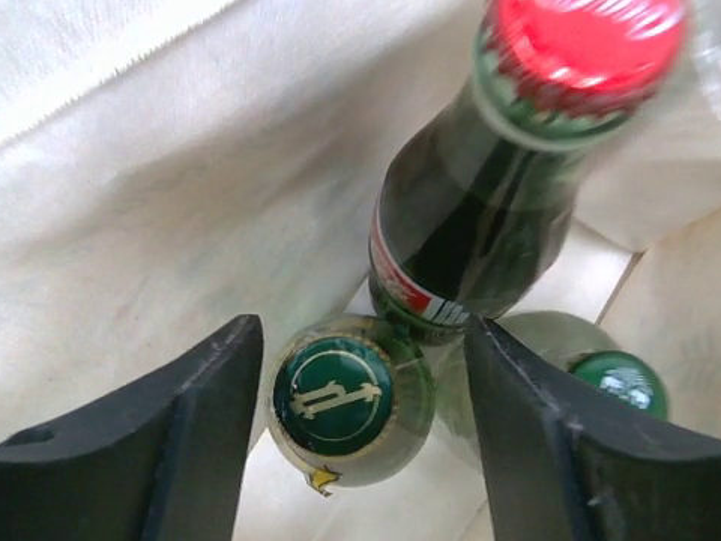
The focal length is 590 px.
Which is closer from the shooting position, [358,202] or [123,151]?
[123,151]

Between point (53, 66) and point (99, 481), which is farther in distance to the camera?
point (53, 66)

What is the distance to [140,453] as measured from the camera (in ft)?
0.244

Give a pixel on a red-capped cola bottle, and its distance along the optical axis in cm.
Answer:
[529, 179], 11.8 cm

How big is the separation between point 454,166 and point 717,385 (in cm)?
13.6

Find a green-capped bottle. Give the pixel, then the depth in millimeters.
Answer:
(350,395), 126 millimeters

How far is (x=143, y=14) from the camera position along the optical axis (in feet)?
0.341

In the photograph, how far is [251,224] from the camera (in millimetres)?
205

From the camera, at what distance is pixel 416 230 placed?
0.159m

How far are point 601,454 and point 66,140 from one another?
4.32 inches

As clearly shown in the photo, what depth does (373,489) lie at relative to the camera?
29.6 cm

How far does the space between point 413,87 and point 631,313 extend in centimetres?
18.1

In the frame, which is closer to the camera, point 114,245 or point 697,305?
point 114,245

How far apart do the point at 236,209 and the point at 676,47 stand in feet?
0.443

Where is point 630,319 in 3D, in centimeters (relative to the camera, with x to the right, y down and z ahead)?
(13.3, 2.4, 28.7)

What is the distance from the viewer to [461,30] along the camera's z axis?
0.156 m

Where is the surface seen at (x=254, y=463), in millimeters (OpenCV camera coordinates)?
(-53, 97, 300)

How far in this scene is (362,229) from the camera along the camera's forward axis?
282 millimetres

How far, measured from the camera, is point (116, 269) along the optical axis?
0.556ft
